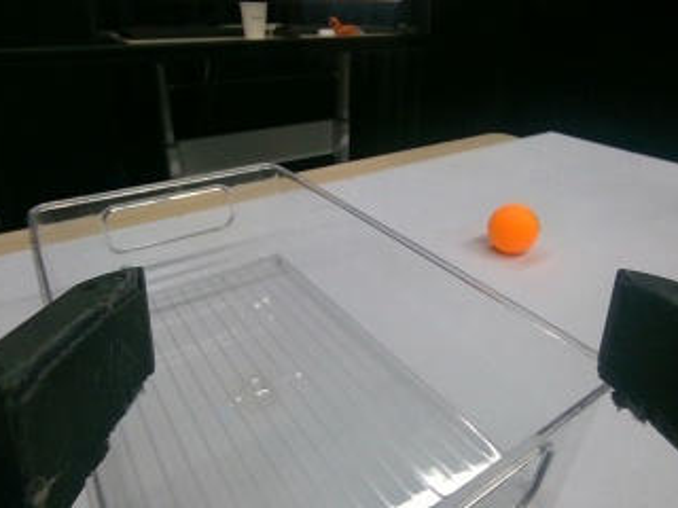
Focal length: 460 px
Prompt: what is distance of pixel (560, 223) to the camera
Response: roughly 45.8cm

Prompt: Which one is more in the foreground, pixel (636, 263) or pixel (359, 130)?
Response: pixel (636, 263)

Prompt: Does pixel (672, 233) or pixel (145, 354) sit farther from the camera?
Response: pixel (672, 233)

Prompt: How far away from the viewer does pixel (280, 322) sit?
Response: roughly 30.1cm

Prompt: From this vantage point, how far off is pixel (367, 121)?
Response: roughly 223.4cm

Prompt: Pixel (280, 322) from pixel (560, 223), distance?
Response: roughly 31.2cm

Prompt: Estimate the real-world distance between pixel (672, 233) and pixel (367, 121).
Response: roughly 190.8cm

